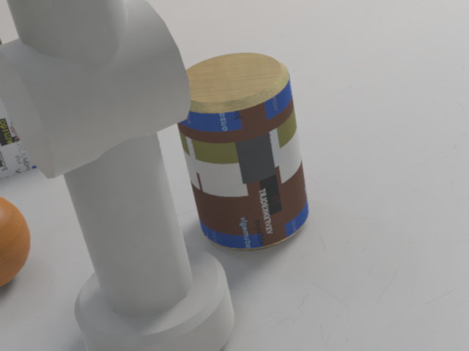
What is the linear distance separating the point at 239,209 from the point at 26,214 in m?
0.19

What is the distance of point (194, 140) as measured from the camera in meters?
0.51

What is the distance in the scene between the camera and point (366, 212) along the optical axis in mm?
561

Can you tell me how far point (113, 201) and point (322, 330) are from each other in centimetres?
14.5

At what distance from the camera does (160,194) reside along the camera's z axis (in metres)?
0.43

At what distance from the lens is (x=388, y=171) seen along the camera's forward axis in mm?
598

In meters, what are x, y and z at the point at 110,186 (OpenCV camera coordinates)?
(-0.060, 0.006, 0.411)

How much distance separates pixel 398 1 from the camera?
2.799 feet

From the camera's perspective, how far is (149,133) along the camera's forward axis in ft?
1.35

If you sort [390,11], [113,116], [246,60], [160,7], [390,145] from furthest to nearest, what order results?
[160,7] > [390,11] > [390,145] > [246,60] > [113,116]

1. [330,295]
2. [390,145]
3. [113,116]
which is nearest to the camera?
[113,116]

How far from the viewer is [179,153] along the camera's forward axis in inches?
26.29

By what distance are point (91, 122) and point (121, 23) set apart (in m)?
0.05

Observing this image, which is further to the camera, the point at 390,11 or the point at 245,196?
the point at 390,11

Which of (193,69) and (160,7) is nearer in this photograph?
(193,69)

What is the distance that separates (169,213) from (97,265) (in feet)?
0.16

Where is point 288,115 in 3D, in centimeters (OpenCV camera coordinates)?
(3.3, -3.7, 51.2)

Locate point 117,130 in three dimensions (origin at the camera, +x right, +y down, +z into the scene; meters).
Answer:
(-0.054, -0.021, 0.391)

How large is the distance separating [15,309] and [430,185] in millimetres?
286

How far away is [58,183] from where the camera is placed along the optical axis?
0.66m

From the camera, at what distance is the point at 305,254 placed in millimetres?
535

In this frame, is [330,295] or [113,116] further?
[330,295]
